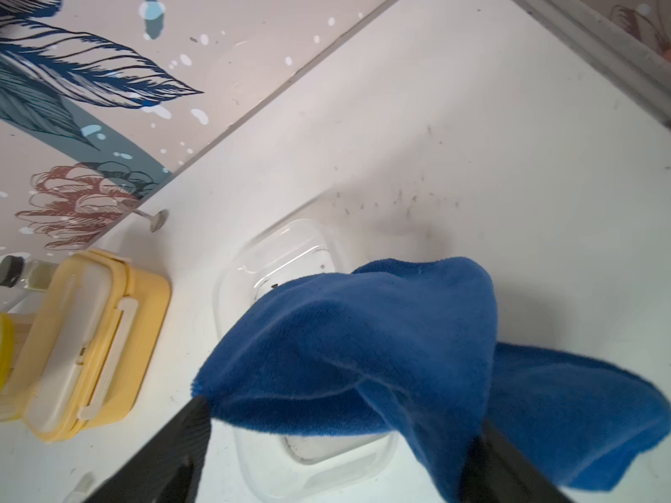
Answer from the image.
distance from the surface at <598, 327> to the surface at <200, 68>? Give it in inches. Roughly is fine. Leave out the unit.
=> 21
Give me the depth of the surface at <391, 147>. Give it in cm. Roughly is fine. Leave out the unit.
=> 32
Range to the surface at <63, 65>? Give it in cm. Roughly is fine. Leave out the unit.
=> 35
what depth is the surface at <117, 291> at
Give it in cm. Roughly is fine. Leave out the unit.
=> 32
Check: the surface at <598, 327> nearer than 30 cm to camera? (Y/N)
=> Y
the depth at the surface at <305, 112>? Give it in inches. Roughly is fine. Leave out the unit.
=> 15
